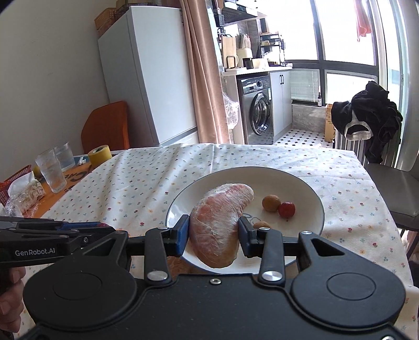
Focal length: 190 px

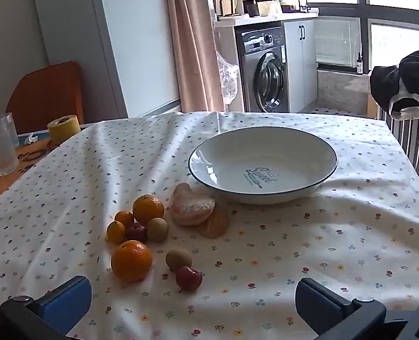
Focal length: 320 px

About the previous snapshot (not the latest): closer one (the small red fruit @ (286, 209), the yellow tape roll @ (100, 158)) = The small red fruit.
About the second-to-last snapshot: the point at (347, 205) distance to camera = 10.1 inches.
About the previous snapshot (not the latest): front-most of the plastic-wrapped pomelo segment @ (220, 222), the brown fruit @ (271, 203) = The plastic-wrapped pomelo segment.
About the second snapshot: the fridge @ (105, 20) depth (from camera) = 42.7 inches.
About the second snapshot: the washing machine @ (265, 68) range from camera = 80.3 inches.
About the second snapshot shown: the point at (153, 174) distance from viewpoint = 19.8 inches.
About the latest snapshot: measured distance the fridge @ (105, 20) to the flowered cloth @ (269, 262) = 44.3 inches.
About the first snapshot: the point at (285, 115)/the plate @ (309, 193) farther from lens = The point at (285, 115).
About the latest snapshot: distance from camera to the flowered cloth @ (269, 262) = 12.3 inches.
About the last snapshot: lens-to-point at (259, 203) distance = 14.7 inches.
